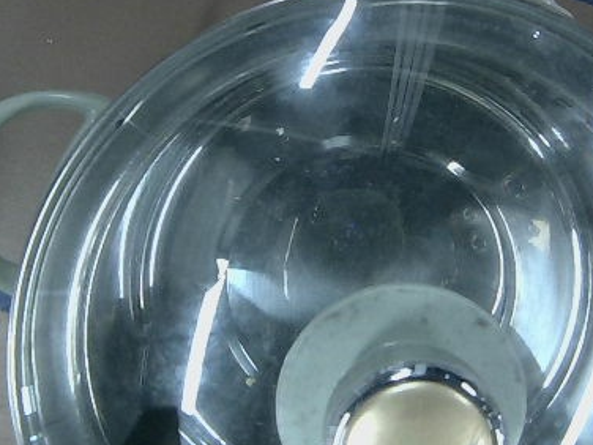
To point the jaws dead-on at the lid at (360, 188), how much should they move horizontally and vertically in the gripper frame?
Translate 0mm to the left and 32mm up.
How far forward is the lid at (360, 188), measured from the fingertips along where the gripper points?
127mm forward.
